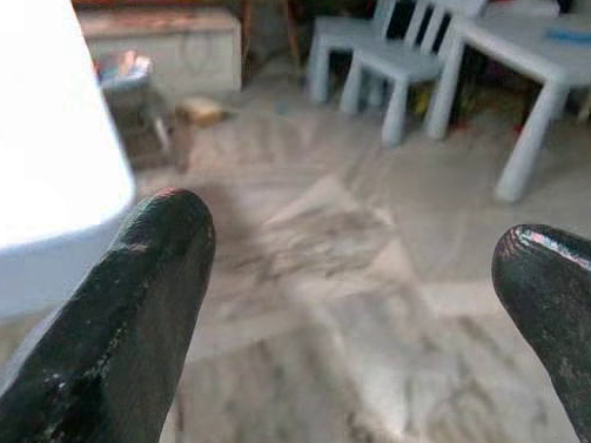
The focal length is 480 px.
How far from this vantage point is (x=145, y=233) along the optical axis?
81mm

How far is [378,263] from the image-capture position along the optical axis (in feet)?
4.114

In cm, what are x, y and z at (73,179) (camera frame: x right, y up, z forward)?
(-11.1, 2.1, 24.9)

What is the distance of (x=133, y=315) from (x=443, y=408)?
3.286ft

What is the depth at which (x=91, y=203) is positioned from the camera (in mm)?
233

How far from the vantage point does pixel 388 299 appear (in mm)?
1159

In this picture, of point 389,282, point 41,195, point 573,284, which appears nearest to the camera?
point 573,284

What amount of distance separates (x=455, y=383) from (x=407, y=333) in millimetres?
149

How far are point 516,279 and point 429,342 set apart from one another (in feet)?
3.415

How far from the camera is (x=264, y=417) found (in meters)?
0.914

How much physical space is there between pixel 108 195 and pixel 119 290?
18.4cm

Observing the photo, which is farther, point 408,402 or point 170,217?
point 408,402

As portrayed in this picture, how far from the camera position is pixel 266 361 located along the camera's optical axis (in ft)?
3.301

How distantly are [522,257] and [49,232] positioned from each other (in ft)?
0.633

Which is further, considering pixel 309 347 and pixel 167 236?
pixel 309 347

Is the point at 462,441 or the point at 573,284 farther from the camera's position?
the point at 462,441

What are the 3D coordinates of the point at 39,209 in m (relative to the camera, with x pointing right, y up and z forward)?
(-0.117, 0.006, 0.229)

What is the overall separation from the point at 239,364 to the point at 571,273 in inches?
38.37

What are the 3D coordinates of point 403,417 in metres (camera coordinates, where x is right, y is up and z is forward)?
(0.210, -0.379, 0.927)

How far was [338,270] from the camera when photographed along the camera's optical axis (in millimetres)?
1225

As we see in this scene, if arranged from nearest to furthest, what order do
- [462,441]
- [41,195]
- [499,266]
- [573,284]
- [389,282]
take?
[573,284], [499,266], [41,195], [462,441], [389,282]

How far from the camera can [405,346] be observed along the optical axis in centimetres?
105.6

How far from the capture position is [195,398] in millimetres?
935
